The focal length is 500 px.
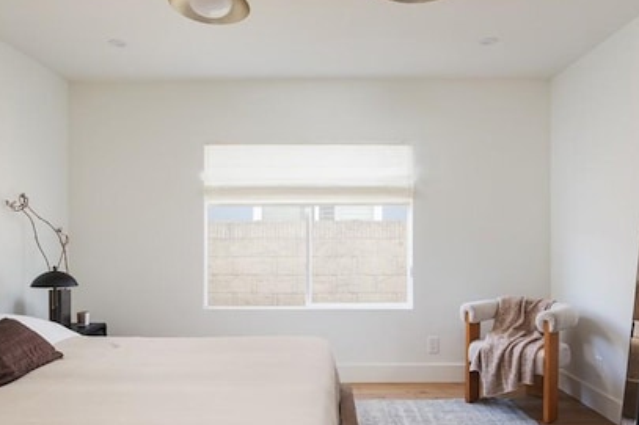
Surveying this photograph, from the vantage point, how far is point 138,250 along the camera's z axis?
4.01m

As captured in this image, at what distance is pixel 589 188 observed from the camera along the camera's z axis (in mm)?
3612

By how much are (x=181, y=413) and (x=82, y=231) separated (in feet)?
9.80

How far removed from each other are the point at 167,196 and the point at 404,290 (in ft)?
6.98

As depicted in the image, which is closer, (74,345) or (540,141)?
(74,345)

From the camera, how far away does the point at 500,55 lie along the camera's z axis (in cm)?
366

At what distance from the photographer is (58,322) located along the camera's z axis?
3.24 m

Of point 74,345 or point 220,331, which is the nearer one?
point 74,345

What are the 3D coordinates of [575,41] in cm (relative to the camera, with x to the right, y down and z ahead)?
(166, -111, 345)

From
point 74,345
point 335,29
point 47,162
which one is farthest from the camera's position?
point 47,162

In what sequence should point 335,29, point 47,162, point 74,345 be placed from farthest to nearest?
point 47,162 → point 335,29 → point 74,345

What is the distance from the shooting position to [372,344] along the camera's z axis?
4.04 metres

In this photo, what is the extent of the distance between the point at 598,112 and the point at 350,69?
1.73m

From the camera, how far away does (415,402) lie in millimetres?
3482

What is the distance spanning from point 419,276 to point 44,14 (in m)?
3.18

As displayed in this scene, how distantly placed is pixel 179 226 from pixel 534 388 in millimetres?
2969

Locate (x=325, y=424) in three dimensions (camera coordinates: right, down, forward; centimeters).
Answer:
(2, 67, 151)

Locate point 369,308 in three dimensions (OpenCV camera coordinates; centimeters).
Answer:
(41, 80, 410)

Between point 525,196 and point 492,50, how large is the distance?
126 cm

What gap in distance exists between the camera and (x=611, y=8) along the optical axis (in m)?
2.98

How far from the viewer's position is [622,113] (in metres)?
3.24

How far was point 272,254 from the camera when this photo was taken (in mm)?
4163

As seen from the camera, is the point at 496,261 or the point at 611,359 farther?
the point at 496,261
